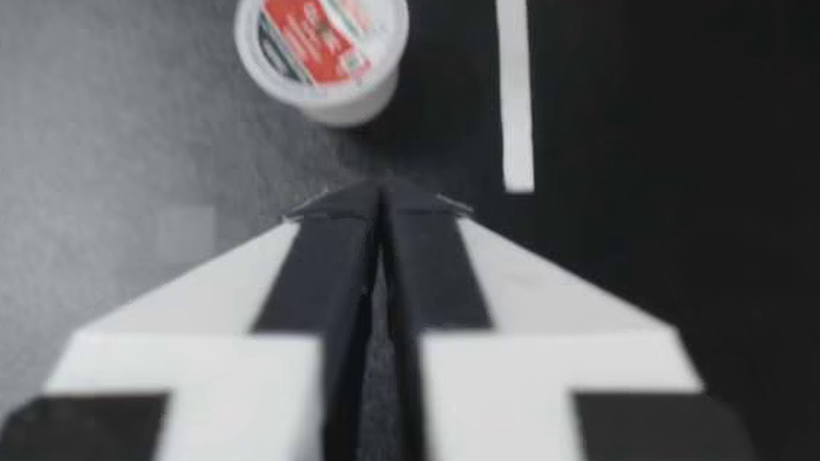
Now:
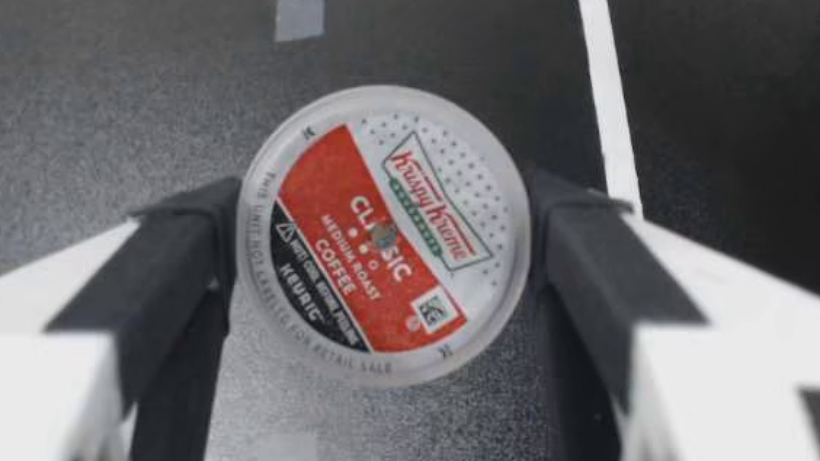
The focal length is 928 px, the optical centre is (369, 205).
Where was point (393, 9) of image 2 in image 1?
out of view
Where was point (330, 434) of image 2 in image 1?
[226, 208]
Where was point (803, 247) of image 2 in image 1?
[663, 64]
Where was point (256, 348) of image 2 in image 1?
[157, 125]
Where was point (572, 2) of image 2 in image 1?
out of view
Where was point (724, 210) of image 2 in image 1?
[600, 23]
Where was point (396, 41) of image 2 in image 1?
out of view
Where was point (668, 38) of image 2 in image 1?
out of view
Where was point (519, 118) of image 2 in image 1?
out of view
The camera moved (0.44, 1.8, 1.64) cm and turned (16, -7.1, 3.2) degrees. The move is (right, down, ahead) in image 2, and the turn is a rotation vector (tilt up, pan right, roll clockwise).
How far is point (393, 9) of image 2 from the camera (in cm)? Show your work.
Same point in image 1: out of view, so can't triangulate
Depth ≈ 33.3 cm
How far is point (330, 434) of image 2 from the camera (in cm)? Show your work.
Same point in image 1: (226, 208)
Lens distortion: small
With the camera's turn undone = (226, 208) rotated by (-16, 7.1, -3.2) degrees = (347, 478)
Disparity in y = 478 − 434 = 44 px
Pixels from centre = 478 − 205 = 273 px
Depth = (focal length × move down − pixels from centre × move ahead) / disparity = (928 × 1.8 − 273 × 1.64) / 44 = (1670.4 − 447.72) / 44 = 1222.68 / 44 = 27.8 cm
